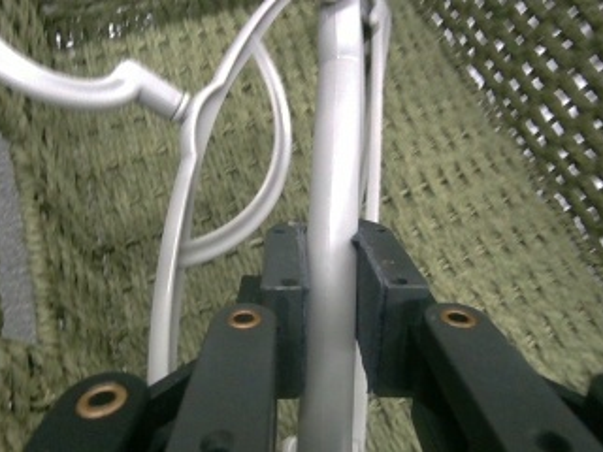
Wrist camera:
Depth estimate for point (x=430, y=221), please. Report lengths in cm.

22.7 cm

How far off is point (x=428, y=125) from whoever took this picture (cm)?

25.2 cm

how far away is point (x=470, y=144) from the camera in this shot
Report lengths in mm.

250 mm

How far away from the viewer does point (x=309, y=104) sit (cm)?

25.0 cm

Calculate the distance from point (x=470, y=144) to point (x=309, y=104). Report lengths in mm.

100 mm

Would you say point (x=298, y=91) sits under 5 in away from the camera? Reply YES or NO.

NO

